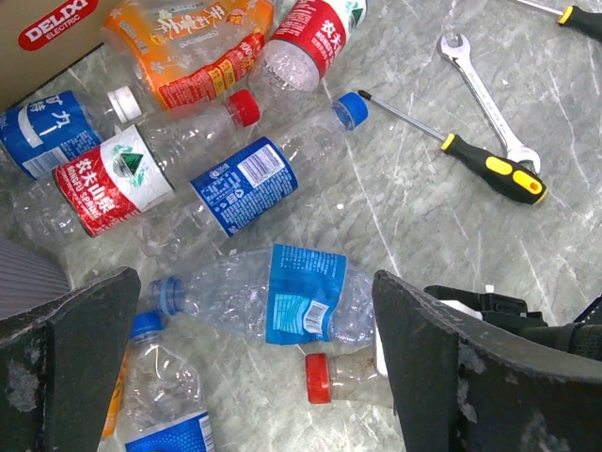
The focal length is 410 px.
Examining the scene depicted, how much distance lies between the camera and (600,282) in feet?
1.332

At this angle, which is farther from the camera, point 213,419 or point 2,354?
point 213,419

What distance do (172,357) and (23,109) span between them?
0.245 metres

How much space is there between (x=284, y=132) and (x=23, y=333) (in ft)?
0.968

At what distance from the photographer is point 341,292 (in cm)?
33.8

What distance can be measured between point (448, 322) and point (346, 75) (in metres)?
0.375

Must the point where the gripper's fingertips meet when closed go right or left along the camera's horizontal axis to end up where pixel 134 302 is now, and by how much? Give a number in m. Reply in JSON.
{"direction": "left", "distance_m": 0.043}

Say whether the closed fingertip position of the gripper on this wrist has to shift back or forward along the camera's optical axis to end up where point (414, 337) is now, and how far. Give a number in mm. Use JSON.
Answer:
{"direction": "back", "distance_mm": 39}

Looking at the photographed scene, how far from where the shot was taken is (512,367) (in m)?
0.067

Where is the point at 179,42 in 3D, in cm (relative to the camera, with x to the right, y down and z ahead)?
(-11.0, -16.5, 35.9)

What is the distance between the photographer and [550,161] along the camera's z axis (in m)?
0.427

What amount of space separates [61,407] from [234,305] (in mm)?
264

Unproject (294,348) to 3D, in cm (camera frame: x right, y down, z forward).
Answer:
(-0.6, 11.1, 36.7)

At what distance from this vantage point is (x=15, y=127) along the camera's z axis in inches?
12.54

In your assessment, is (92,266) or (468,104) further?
(468,104)

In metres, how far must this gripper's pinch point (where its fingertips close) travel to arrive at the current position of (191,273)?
0.204

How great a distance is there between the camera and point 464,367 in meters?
0.082

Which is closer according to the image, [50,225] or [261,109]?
[50,225]

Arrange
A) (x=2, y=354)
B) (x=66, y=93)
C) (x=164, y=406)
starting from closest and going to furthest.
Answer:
(x=2, y=354)
(x=164, y=406)
(x=66, y=93)

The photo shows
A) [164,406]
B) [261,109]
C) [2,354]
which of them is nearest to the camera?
[2,354]

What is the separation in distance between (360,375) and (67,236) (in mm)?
273

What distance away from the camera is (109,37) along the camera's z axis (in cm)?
34.7

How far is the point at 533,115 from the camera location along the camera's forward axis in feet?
1.429

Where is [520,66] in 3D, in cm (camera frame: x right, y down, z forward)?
(23.1, -16.9, 44.6)

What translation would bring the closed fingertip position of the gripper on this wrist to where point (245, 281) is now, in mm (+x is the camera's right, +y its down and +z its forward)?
(-31, 29, 202)

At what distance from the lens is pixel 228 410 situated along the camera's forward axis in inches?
13.83

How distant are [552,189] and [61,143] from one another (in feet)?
1.529
